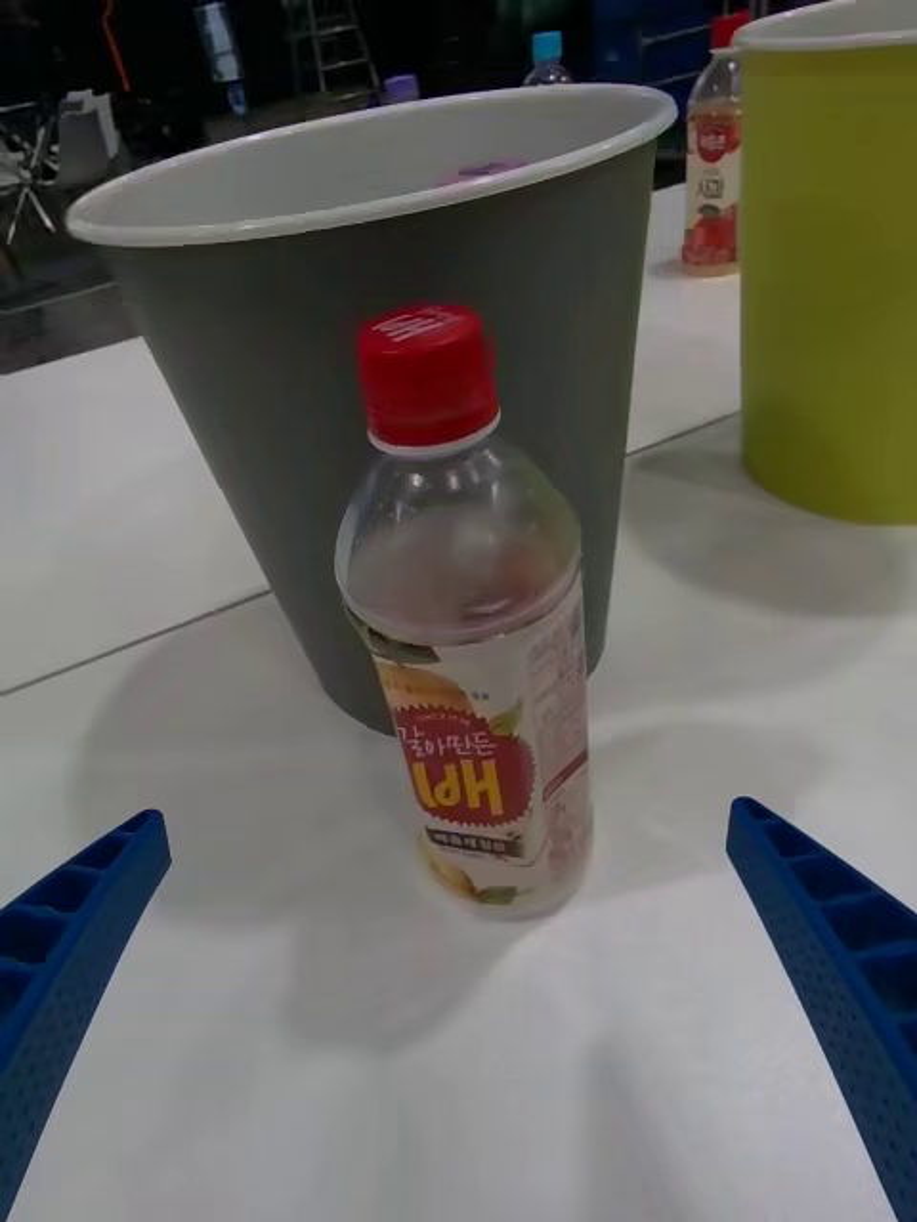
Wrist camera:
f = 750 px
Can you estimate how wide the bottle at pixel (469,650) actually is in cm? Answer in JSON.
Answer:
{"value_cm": 6.4}
